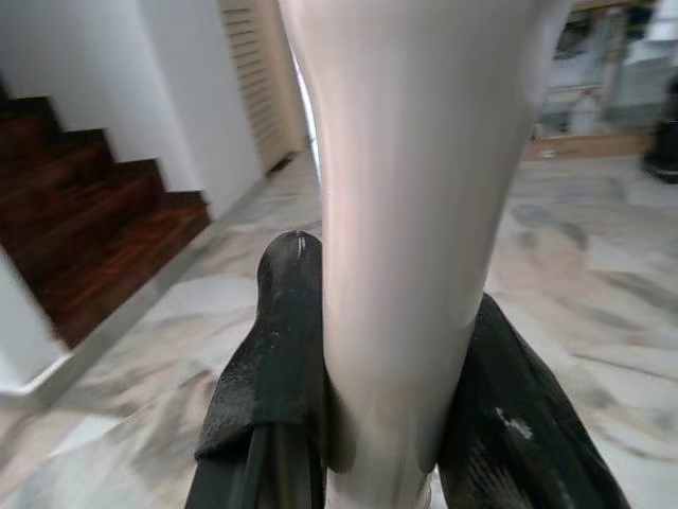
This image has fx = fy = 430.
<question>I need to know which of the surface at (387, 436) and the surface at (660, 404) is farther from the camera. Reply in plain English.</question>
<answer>The surface at (660, 404), I'd say.</answer>
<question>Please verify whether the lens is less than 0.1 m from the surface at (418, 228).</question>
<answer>yes</answer>
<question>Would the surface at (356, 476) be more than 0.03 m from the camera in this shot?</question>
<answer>yes</answer>
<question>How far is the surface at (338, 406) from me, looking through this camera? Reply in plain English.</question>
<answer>The depth is 0.065 m.</answer>
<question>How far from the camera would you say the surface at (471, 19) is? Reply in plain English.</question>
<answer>About 0.046 m.</answer>
